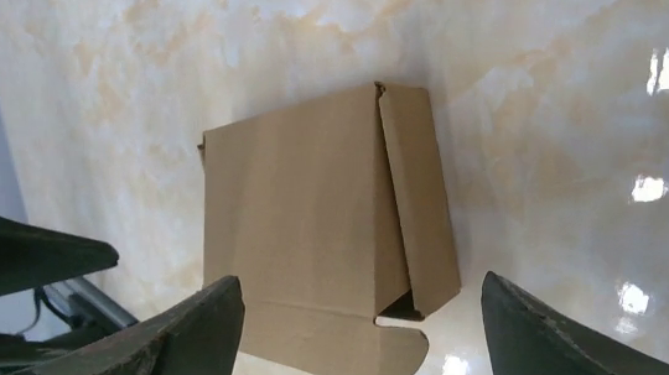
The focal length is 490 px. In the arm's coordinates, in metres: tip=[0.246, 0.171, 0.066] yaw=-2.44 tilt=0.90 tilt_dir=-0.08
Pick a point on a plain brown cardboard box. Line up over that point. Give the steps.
Plain brown cardboard box: pixel (327, 215)
Going straight down, the gripper lands at: (433, 253)
Error right in the picture ≈ -0.037 m
Error up in the picture ≈ 0.010 m
Picture right, in the arm's axes = (cos(yaw), sin(yaw)) = (cos(-2.44), sin(-2.44)) = (-0.764, -0.645)
Picture up, in the arm's axes = (-sin(yaw), cos(yaw)) = (0.645, -0.764)
Move = error right * picture right + error up * picture up = -0.037 * (-0.764, -0.645) + 0.010 * (0.645, -0.764) = (0.035, 0.016) m
New position = tip + move = (0.246, 0.171) + (0.035, 0.016) = (0.281, 0.187) m
Length of the move = sqrt(0.035^2 + 0.016^2) = 0.038 m
Lined up before the move (within 0.02 m)? 0.038 >= 0.02, so no
